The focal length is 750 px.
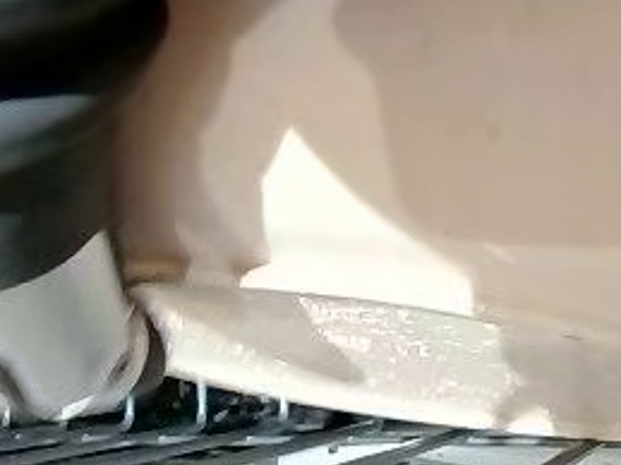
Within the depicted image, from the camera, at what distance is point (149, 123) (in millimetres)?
99

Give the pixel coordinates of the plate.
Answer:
[595, 63]

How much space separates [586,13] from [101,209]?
0.200ft

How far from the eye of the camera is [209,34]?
91 mm

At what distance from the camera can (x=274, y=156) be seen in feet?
0.336

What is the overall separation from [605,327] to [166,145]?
6.9 centimetres

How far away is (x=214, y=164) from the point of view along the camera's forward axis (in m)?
0.103

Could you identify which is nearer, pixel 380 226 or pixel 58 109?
pixel 58 109

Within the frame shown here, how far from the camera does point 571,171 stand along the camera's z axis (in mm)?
100

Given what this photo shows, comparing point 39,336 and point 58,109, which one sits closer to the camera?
point 58,109

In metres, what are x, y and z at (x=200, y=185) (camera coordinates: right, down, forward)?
(-0.015, -0.006, 0.106)

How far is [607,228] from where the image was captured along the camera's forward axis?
0.337ft

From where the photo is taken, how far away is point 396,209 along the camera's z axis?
4.13 inches

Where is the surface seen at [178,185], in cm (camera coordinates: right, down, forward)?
(-1.9, -0.7, 10.6)

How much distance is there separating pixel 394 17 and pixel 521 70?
0.056ft

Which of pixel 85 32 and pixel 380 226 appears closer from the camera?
pixel 85 32

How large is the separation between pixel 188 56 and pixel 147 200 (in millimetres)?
24

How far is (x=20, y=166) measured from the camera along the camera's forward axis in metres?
0.070
